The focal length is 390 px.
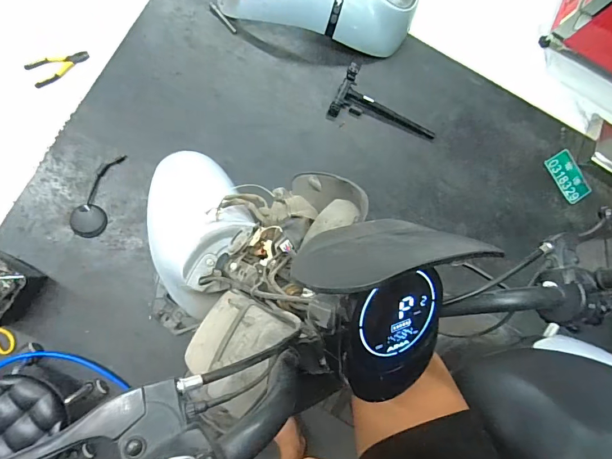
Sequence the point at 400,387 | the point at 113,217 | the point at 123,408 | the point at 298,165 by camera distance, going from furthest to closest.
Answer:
the point at 298,165 → the point at 113,217 → the point at 400,387 → the point at 123,408

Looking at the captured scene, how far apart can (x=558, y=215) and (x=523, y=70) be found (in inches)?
24.47

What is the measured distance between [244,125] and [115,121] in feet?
1.377

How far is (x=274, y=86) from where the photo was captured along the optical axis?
1.375 meters

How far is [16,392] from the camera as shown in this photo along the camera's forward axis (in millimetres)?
986

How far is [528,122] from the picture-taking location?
4.593 ft

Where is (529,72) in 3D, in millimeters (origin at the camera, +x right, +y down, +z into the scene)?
(914, -640, 1580)

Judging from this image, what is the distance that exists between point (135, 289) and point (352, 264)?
1143mm

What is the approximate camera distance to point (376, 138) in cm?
138.0

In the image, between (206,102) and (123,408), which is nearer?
(123,408)

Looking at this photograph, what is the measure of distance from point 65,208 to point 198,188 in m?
0.609

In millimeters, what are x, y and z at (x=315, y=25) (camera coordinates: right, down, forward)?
(31, -684, 1298)

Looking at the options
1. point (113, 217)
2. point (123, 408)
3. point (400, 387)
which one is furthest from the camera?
point (113, 217)

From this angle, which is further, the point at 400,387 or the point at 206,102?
the point at 206,102

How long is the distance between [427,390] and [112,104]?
50.08 inches

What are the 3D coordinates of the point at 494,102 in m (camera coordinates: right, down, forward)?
(0.676, -0.458, 1.390)

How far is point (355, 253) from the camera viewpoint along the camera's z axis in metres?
0.298

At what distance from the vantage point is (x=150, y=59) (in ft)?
4.275

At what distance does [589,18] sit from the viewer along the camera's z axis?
4.303 feet

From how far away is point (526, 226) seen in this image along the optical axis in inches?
56.84

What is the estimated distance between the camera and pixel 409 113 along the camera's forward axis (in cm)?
140.4

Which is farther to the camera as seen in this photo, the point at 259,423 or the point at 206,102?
the point at 206,102

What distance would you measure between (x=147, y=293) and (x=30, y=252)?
1.218ft
